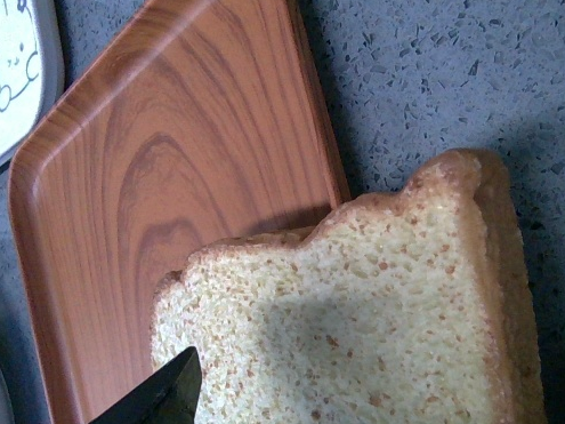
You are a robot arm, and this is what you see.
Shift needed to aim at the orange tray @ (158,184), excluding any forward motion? Left 82 mm, up 3 mm.
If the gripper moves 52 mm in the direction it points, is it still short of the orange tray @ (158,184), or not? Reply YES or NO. YES.
